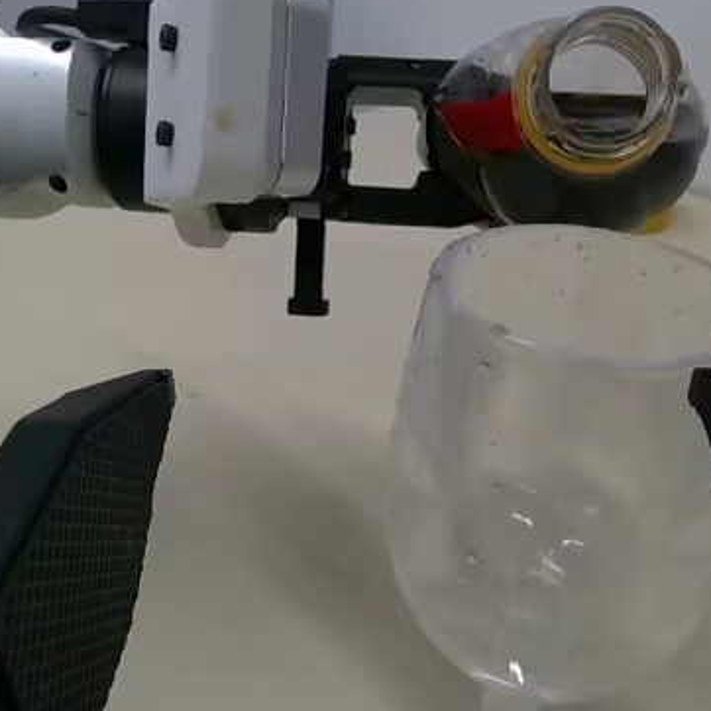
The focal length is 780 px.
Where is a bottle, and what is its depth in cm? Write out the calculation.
Location: (548, 114)
Edge pixels: (436, 162), (699, 98)
Size in the image = √((699 − 436)² + (162 − 98)²) = 271 px
Physical size ≈ 7.1 cm
Depth = focal length × physical size / size in the image = 780 × 7.1 / 271 = 20.4 cm
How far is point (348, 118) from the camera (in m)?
0.24
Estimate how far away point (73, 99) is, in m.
0.23
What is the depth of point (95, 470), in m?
0.08
